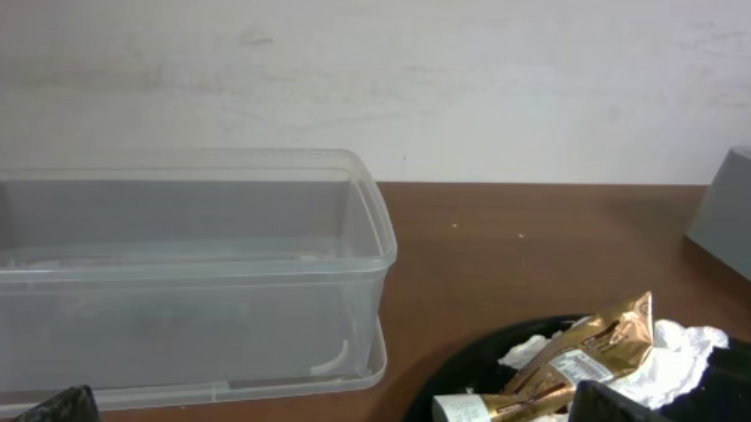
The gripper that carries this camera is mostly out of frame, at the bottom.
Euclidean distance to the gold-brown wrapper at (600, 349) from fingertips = 26.7 centimetres
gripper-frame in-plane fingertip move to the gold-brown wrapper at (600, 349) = right: 16.5 centimetres / down: 12.3 centimetres
